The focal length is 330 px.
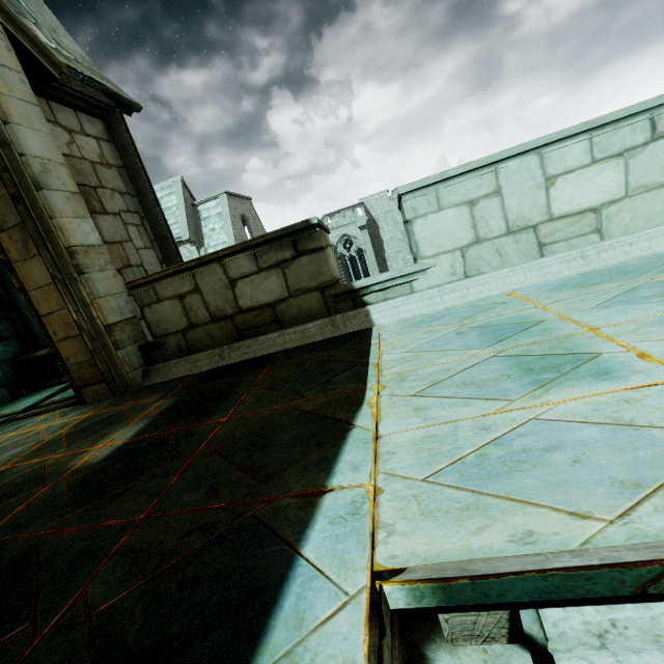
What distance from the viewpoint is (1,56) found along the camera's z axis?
3.61 metres

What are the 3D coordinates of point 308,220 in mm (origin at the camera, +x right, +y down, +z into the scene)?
(-253, -1209, 3598)

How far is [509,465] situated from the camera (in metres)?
1.18

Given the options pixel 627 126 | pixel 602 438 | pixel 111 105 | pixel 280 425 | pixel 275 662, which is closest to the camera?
pixel 275 662

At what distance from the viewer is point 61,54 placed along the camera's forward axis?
5090 mm

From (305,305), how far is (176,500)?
8.44 ft

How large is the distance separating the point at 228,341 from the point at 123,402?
1.31 m

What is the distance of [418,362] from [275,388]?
114 cm

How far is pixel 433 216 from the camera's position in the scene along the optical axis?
3.40 m

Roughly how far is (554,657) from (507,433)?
0.66 m

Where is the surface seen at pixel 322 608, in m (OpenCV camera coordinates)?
(-0.03, 0.75, 0.90)

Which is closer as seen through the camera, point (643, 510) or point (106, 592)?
point (643, 510)

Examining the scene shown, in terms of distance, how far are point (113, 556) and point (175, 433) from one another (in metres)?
1.09

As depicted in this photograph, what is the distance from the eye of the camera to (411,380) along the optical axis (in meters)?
2.05

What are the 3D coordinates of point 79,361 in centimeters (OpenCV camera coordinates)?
(-310, 36, 407)

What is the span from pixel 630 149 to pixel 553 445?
3.34 meters

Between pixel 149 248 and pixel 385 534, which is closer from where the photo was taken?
pixel 385 534

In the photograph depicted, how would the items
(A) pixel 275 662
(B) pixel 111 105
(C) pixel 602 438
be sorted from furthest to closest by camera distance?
(B) pixel 111 105 > (C) pixel 602 438 > (A) pixel 275 662

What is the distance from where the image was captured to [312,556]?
1.07 m

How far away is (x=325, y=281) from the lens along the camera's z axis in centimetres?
376

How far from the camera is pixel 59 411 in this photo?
431 cm

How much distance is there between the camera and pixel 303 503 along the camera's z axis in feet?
4.30

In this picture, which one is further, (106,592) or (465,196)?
(465,196)
